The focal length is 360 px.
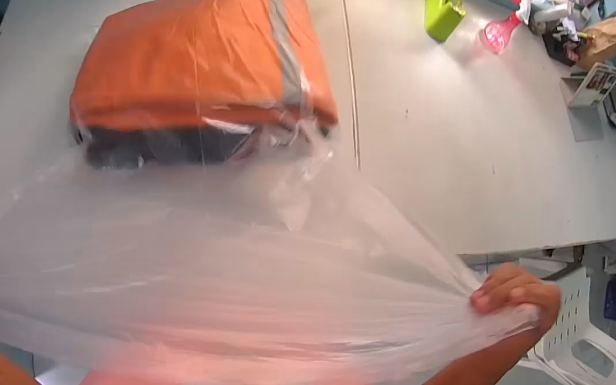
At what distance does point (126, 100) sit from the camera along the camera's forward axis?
0.363 meters

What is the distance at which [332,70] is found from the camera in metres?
0.664

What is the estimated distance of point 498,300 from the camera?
23.2cm

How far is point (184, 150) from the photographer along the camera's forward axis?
0.378 metres

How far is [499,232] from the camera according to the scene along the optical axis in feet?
2.309

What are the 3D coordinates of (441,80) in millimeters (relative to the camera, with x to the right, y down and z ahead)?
(306, -240, 723)

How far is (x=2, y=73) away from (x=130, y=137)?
17.72 inches

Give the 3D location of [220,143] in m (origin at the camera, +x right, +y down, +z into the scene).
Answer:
(-0.095, -0.054, 0.376)

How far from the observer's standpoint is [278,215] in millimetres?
313

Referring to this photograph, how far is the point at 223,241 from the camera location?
0.268 meters

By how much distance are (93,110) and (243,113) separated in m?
0.188

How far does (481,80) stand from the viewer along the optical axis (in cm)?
75.3

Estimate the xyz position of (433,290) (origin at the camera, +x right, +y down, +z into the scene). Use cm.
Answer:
(10.3, 7.7, 26.4)

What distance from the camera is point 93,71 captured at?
377mm
